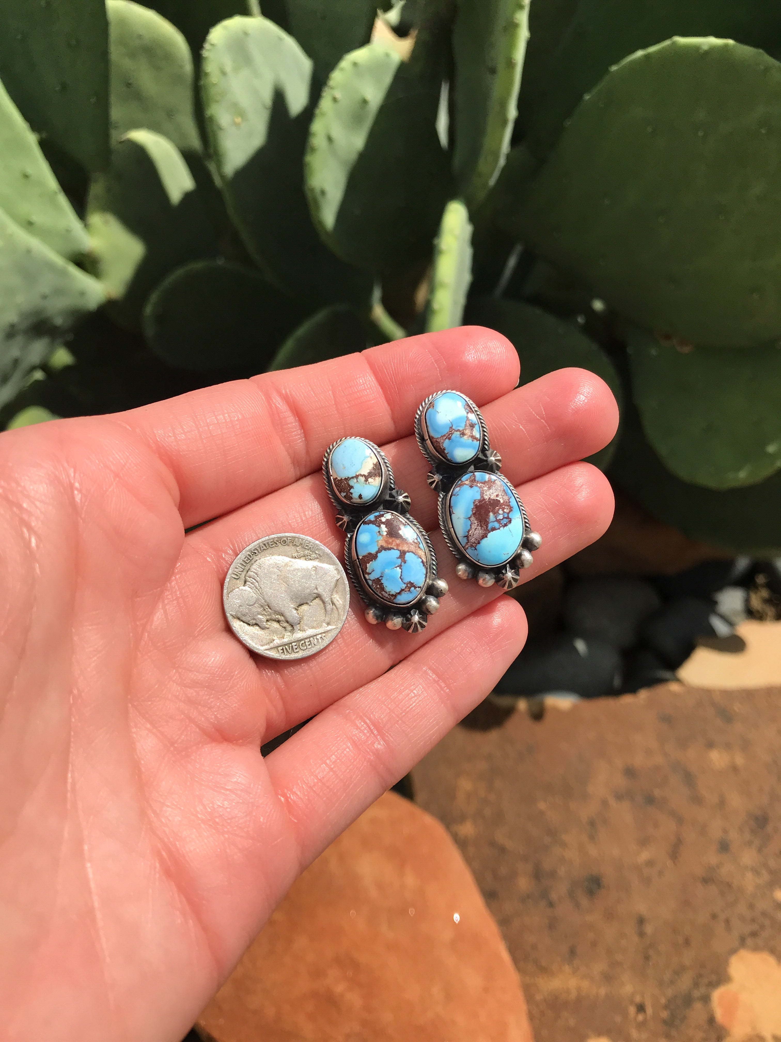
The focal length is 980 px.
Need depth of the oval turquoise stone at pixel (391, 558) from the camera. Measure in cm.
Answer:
Around 16.3cm.
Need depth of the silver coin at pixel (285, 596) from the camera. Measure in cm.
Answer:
Around 16.2cm.
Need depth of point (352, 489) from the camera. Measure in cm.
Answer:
Around 16.5cm.
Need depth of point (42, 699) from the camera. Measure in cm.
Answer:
Around 13.5cm.
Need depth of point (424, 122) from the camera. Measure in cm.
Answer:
Around 18.5cm.
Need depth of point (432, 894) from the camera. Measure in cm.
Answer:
Around 18.3cm.
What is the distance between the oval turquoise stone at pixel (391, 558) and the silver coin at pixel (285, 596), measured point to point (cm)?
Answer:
Around 1.8cm.
